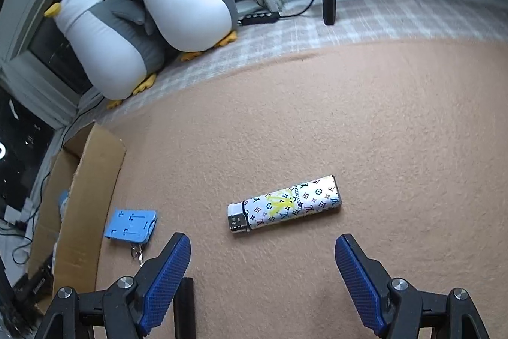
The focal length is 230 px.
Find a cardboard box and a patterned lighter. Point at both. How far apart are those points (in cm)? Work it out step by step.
Cardboard box: at (84, 199), depth ≈ 21.6 cm
Patterned lighter: at (285, 209), depth ≈ 15.5 cm
Gap across the image ≈ 22.8 cm
Depth gap = 21.6 - 15.5 = 6.1 cm
Distance = sqrt(gap across the image^2 + depth gap^2) = sqrt(22.8^2 + 6.1^2) = 23.6 cm
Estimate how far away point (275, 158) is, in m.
0.189
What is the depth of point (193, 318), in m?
0.146
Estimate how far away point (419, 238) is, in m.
0.121
